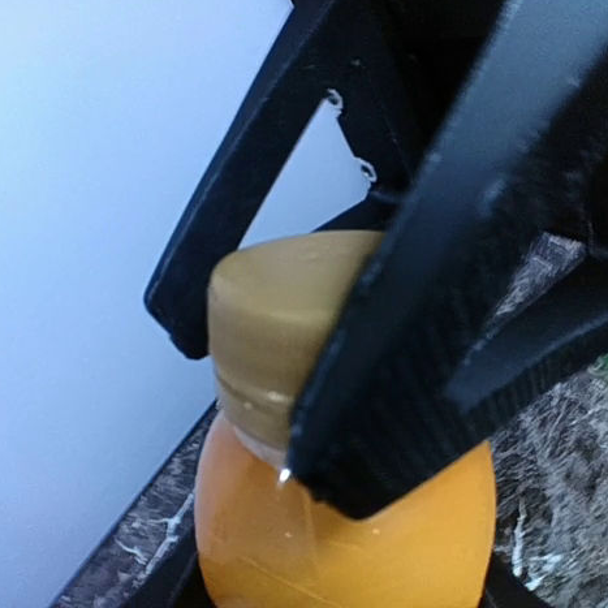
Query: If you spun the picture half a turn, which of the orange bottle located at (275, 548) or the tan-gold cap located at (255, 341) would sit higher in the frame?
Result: the orange bottle
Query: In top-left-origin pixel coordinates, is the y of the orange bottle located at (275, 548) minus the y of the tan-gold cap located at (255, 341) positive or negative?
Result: positive
